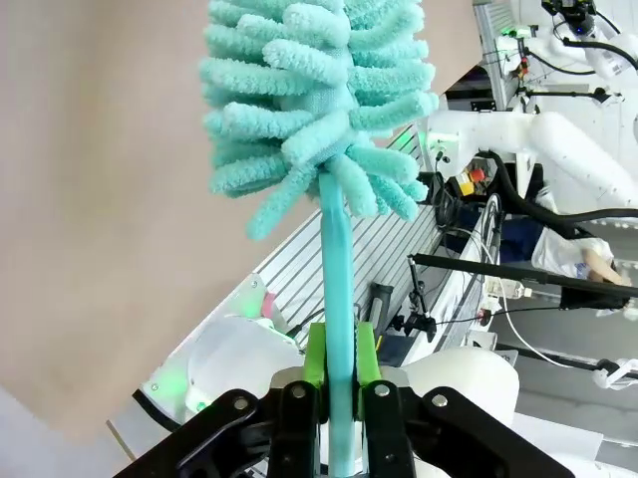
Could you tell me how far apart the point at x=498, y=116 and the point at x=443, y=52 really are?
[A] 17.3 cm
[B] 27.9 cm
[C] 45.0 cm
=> [B]
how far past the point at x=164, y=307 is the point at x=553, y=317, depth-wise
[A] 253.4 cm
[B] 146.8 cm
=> [A]
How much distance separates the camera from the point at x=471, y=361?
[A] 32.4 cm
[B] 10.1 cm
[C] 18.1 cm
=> [A]
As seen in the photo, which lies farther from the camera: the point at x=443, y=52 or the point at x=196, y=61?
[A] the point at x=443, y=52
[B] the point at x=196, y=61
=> [A]
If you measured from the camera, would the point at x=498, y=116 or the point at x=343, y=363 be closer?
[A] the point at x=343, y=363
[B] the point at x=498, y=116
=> [A]
